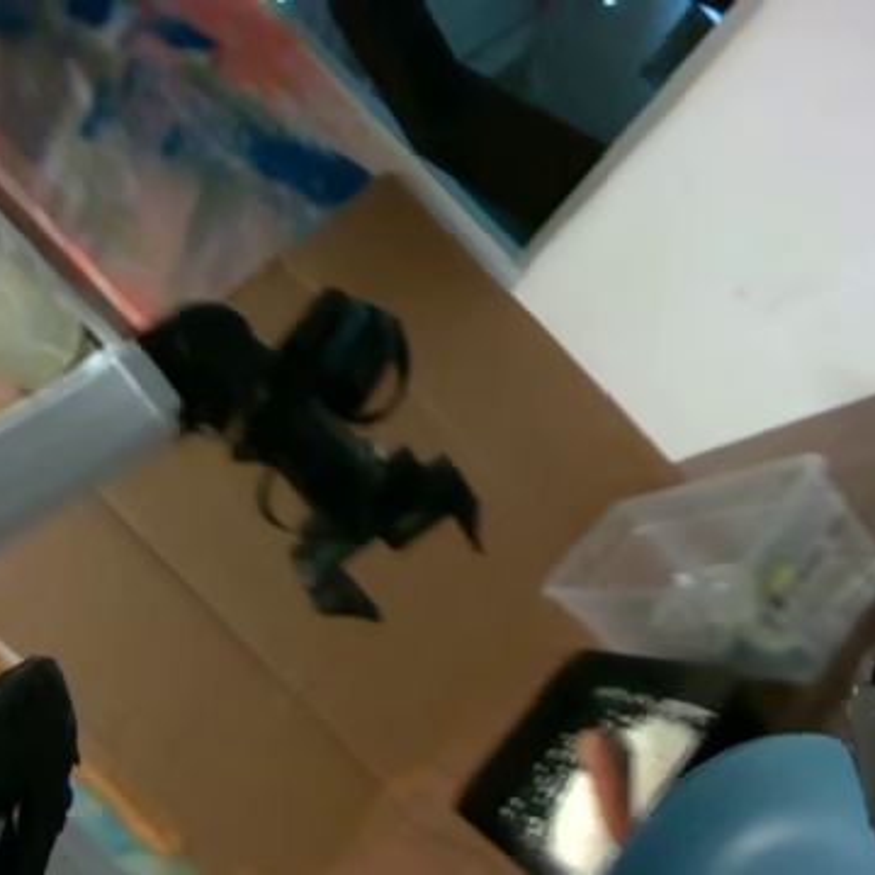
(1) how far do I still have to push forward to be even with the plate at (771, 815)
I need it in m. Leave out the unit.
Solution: 0.222
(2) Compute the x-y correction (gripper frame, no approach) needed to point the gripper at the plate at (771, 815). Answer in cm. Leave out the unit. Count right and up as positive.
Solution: (17.1, -28.4)
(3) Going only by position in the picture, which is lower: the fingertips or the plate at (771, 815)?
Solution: the plate at (771, 815)
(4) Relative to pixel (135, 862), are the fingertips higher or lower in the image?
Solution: higher
